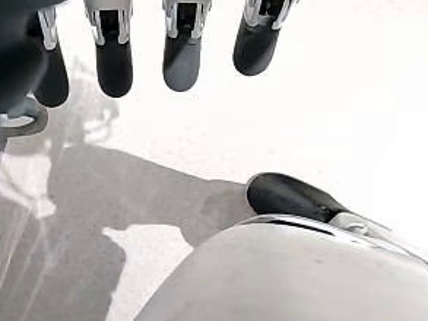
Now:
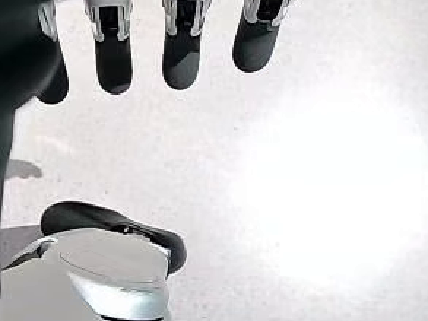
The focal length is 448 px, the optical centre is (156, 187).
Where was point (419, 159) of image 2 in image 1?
out of view
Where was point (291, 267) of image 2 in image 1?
out of view
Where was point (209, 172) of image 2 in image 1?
out of view
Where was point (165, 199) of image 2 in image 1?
[377, 187]
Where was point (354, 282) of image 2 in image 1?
out of view
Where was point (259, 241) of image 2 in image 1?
out of view
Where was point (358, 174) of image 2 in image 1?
out of view
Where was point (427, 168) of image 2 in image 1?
out of view
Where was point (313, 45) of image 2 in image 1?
out of view
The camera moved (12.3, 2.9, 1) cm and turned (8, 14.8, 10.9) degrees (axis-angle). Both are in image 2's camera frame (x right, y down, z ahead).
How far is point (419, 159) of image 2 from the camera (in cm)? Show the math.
In image 1: out of view, so can't triangulate
Depth ~ 61.4 cm
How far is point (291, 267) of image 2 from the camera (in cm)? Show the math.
In image 1: out of view, so can't triangulate
Depth ~ 62.1 cm
